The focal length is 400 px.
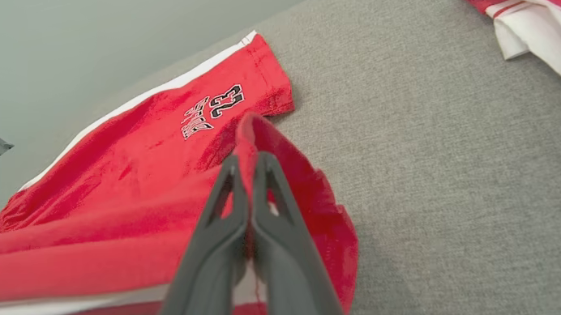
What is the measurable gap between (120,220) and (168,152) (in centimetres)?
13.8

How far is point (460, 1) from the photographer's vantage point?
28.3cm

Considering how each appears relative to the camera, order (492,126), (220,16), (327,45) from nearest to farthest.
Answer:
1. (492,126)
2. (327,45)
3. (220,16)

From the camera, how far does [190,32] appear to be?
77.6 centimetres

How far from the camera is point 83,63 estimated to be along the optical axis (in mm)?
851

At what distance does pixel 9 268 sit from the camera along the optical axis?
0.18 metres

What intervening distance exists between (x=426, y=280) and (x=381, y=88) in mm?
126

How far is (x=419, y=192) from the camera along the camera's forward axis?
8.32 inches

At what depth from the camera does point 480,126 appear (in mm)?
217

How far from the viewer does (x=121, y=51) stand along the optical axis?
0.82 m

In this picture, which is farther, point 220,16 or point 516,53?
point 220,16

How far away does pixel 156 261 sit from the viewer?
0.542ft

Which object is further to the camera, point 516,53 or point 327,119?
point 327,119

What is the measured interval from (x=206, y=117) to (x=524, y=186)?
22.4cm

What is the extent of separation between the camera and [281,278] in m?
0.07

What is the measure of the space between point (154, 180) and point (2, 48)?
792 mm

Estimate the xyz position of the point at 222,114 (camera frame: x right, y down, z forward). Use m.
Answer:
(-0.046, -0.034, 0.319)

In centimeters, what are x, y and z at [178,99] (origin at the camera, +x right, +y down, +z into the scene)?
(-9.6, -5.5, 37.5)

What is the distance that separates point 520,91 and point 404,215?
0.294ft

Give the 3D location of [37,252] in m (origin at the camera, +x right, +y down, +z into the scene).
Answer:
(-0.115, 0.046, 0.181)

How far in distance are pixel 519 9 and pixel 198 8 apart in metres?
0.61

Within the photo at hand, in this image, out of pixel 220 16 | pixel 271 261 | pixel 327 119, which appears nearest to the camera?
pixel 271 261

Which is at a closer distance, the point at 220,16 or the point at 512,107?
the point at 512,107
